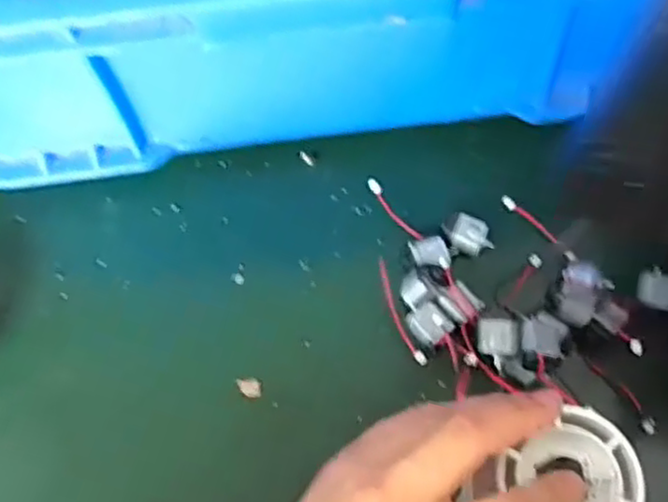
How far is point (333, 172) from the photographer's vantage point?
0.41m

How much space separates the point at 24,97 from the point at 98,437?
0.596ft

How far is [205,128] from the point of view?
0.39 metres

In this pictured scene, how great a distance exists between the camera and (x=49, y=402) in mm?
365

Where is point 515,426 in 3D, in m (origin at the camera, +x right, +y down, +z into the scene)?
(0.066, 0.064, 0.251)

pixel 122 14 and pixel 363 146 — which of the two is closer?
pixel 122 14

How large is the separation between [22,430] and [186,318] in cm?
9.6

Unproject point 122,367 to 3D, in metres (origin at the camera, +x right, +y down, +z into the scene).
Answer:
(-0.111, 0.062, 0.374)

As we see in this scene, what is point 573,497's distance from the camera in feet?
0.84

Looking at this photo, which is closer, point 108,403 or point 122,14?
point 122,14

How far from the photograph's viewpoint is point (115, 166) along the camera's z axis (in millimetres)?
385

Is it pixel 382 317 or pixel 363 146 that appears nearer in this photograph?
pixel 382 317

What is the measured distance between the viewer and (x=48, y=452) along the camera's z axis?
1.170 feet

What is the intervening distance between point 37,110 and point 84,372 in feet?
0.47

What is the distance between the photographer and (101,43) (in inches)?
12.27

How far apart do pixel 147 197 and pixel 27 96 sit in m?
0.08

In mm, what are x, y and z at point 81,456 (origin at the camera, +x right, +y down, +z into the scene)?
(-126, 103, 357)

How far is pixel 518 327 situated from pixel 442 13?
0.499ft

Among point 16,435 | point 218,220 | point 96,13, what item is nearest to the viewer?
point 96,13

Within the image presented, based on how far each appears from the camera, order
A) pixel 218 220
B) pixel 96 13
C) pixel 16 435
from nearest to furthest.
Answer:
pixel 96 13
pixel 16 435
pixel 218 220

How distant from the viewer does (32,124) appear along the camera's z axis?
1.267ft

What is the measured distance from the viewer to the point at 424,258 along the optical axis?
0.37 meters

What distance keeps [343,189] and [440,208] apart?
5.7 cm
